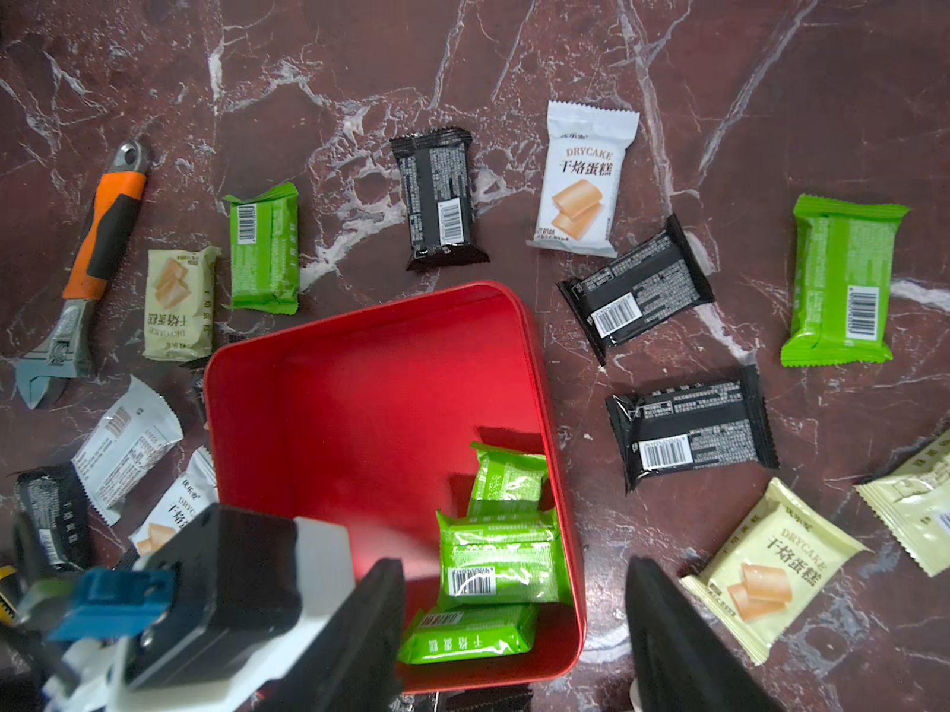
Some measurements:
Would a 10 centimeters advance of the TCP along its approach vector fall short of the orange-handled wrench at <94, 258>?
yes
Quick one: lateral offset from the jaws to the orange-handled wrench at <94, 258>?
31.1 centimeters to the left
